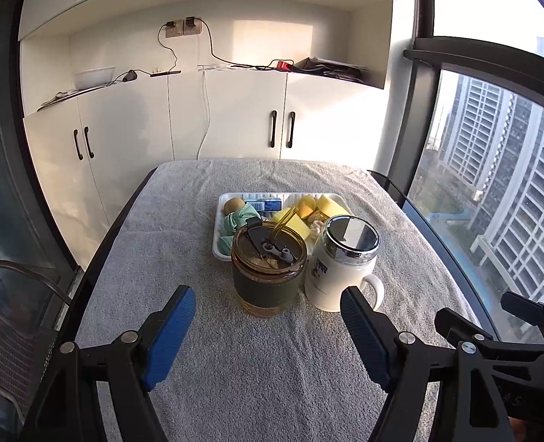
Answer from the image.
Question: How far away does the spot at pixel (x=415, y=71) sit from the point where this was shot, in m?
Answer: 0.590

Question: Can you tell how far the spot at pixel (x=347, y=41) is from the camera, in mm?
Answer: 866

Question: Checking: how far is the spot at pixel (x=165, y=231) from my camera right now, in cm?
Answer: 42.9

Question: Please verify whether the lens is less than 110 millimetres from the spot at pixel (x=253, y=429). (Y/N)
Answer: N

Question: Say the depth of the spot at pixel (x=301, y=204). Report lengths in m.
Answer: 0.477

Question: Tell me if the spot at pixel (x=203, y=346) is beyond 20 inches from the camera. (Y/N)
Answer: N

